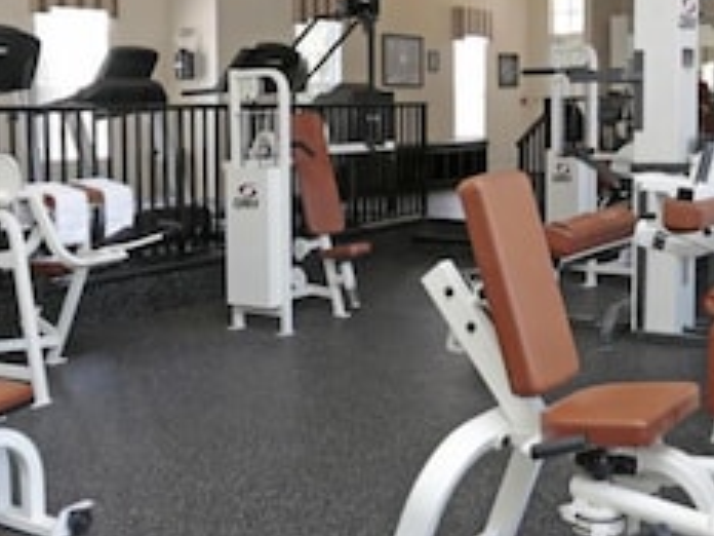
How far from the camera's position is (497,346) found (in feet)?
8.76

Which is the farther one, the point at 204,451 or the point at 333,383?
the point at 333,383

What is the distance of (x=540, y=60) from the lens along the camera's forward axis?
17.3 metres

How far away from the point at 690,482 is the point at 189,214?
5.72 meters

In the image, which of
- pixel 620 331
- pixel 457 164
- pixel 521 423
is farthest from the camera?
pixel 457 164

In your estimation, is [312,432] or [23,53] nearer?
[312,432]

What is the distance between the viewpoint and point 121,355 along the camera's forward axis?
6.09m

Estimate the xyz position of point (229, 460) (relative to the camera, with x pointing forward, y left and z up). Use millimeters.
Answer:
(4242, 435, -652)

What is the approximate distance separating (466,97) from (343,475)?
12422mm

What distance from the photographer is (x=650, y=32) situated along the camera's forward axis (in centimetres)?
560

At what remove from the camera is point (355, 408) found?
16.6 feet

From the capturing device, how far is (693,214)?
3818 millimetres

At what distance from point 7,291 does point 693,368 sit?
3308 millimetres

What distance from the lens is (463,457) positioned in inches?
102

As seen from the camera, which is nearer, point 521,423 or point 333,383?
point 521,423

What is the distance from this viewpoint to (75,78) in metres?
10.7

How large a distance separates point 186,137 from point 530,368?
19.8ft

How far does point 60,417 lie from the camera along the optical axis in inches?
192

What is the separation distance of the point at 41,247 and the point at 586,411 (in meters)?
3.63

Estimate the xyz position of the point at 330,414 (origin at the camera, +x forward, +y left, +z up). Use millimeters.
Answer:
(4938, 108, -572)

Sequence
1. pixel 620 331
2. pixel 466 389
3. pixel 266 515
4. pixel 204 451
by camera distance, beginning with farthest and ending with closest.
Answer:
pixel 620 331
pixel 466 389
pixel 204 451
pixel 266 515

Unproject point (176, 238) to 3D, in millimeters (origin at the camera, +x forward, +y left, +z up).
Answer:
(7588, 1095, 175)

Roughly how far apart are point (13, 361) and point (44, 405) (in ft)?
2.60
